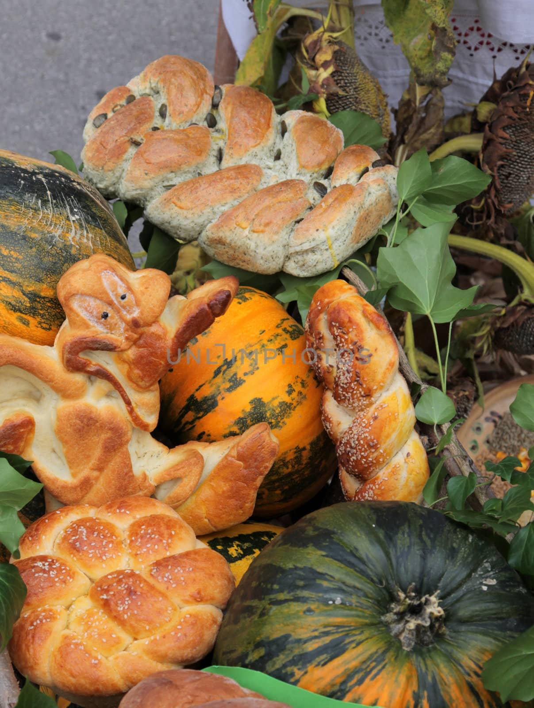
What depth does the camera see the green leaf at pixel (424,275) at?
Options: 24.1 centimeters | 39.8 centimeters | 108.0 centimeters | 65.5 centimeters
108.0 centimeters

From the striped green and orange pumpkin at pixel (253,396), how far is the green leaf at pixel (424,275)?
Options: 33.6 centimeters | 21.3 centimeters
21.3 centimeters

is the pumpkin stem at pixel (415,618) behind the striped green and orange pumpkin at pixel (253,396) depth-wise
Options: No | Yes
No

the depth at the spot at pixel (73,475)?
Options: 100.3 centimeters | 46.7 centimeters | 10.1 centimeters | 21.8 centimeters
100.3 centimeters

